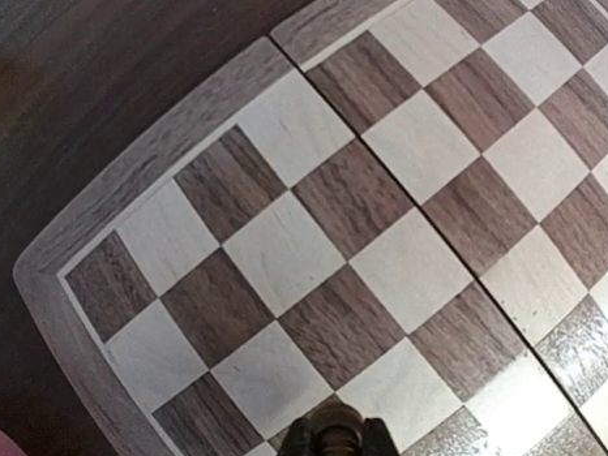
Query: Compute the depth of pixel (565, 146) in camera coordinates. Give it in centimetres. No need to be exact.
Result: 13 cm.
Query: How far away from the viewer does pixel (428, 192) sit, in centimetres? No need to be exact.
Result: 14 cm.
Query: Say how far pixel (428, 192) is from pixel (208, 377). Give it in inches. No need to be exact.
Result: 4 in.
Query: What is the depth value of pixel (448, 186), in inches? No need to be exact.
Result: 5 in.
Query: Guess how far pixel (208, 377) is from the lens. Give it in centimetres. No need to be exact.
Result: 14 cm.
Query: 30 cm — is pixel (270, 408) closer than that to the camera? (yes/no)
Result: Yes.
